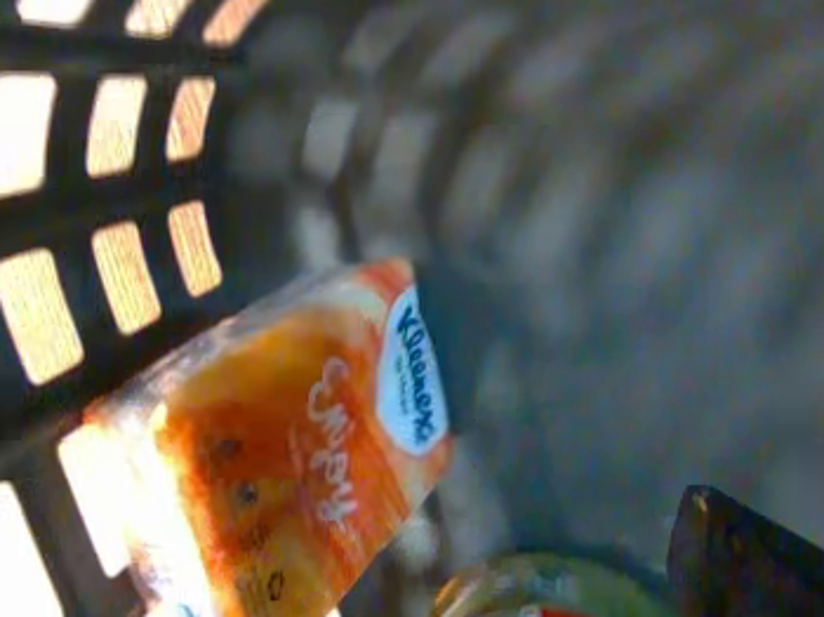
Prompt: Is the basket located at column 41, row 144 found on the right side of the jaws from the camera's view? Return a boolean.
Response: False

Prompt: Quick one: fingertip distance to the orange packet located at column 286, row 462?
Response: 1.3 in.

